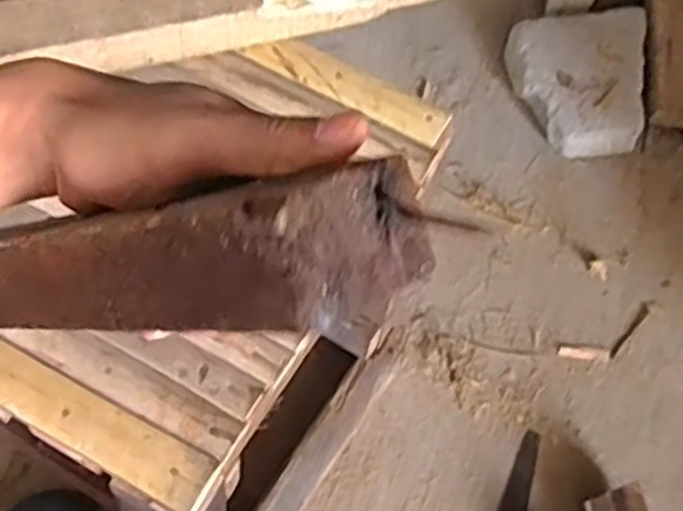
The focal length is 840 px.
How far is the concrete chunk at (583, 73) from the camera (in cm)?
113.5
